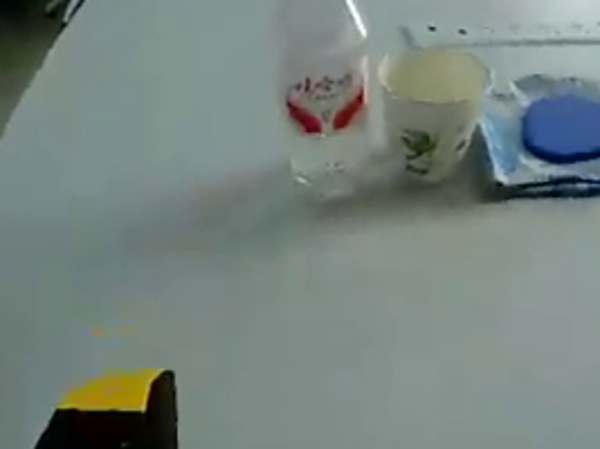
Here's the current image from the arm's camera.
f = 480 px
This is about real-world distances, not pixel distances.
What is the Euclidean distance between the spot at pixel x=333, y=10 and the spot at pixel x=311, y=308?
6.6 in
Which of the spot at pixel x=585, y=37 and the spot at pixel x=171, y=333 is the camera farther from?
the spot at pixel x=585, y=37
please estimate depth for the spot at pixel x=470, y=223
11.9 in
Need the farther of the spot at pixel x=124, y=5 and the spot at pixel x=311, y=308 from the camera.
the spot at pixel x=124, y=5
The spot at pixel x=333, y=10 is how far from the camera?
9.0 in
Tell me how far into the scene the spot at pixel x=522, y=418 sits, measured from the camera.
8.5 in
Between the spot at pixel x=171, y=333 and the spot at pixel x=124, y=5, what's the distance?
19.9 in
